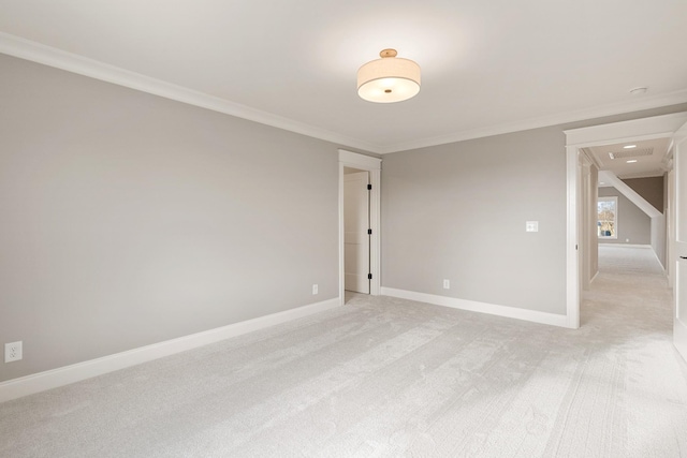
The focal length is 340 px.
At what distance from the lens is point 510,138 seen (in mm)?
4191

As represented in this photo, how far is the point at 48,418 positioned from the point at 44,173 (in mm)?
1609

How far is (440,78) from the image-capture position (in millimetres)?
2838

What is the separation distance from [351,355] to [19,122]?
2981 mm

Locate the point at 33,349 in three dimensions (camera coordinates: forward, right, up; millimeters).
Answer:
(2387, -2155, -837)

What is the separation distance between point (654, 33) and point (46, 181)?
4161 millimetres

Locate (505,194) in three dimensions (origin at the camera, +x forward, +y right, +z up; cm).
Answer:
(426, 201, 43)

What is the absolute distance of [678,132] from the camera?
3.09 m

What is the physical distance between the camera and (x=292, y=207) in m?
4.17

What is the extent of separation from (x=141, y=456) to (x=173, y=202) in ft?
6.60

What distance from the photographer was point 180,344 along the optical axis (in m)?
3.13

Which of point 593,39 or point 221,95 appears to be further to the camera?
point 221,95

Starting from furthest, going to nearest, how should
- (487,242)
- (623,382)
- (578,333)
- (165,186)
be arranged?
(487,242) > (578,333) > (165,186) > (623,382)

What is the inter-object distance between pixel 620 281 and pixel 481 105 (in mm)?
5224

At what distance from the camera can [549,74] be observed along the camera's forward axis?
275 cm

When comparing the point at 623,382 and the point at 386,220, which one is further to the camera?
the point at 386,220

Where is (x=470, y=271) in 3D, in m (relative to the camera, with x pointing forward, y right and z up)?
(4.56, 1.69, -0.57)

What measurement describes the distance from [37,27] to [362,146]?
3.69 meters

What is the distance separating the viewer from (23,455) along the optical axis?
1739mm

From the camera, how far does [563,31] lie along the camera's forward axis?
2.14 m

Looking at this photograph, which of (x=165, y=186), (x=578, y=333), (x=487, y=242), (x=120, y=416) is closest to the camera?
(x=120, y=416)

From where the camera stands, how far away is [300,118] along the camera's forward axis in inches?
156

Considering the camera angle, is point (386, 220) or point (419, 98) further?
point (386, 220)
